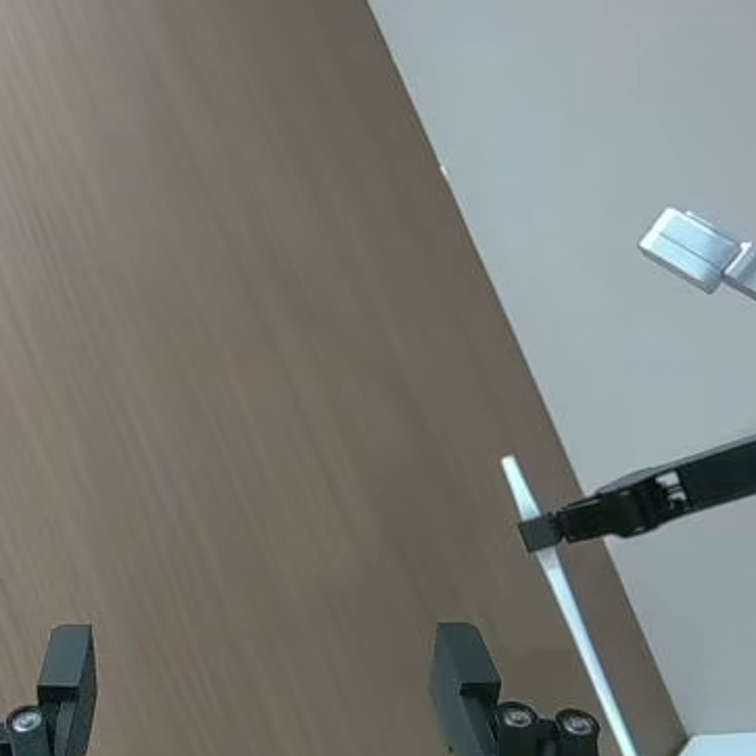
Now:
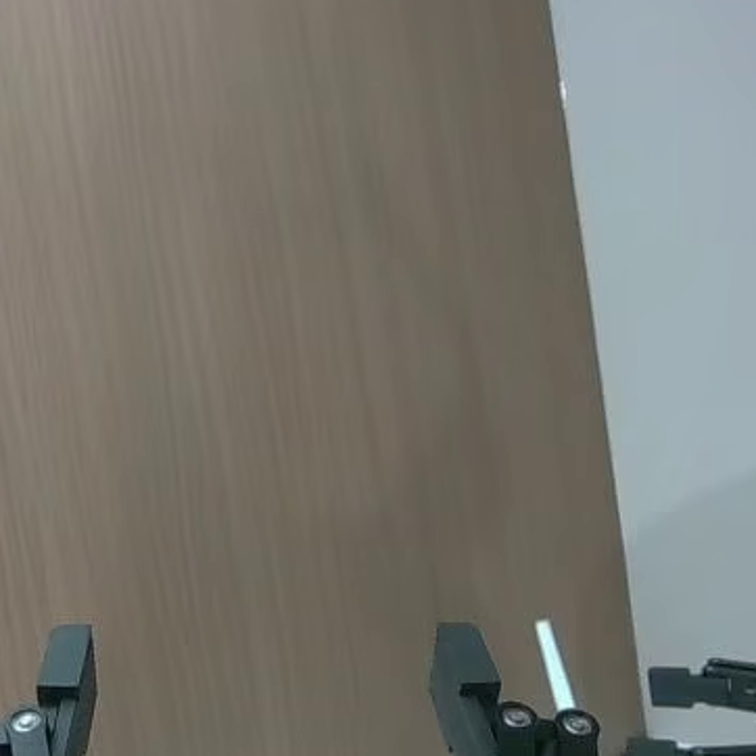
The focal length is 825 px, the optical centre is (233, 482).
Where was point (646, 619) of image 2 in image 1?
[652, 621]
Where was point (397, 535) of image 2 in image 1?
[388, 591]
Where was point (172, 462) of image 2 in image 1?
[160, 566]
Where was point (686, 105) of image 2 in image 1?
[548, 156]
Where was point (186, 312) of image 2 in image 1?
[145, 430]
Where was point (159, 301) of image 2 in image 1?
[118, 426]
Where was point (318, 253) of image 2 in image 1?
[253, 353]
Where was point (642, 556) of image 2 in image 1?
[630, 562]
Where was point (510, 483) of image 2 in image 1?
[484, 520]
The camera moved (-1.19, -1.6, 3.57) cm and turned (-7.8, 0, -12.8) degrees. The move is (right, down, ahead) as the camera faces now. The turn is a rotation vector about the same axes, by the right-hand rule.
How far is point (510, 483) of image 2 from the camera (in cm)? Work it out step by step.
In image 1: (484, 520)
Lens distortion: small
With the camera's turn undone = (484, 520) rotated by (7.8, 0, 12.8) degrees = (481, 463)
Shift in x = 481 - 510 = -29 px
Pixels from centre = 481 - 233 = 248 px
Depth = (focal length * move right - pixels from centre * move ahead) / shift = (825 * (-1.19) - 248 * 3.57) / (-29) = (-981.75 - 885.36) / (-29) = -1867.11 / (-29) = 64.4 cm
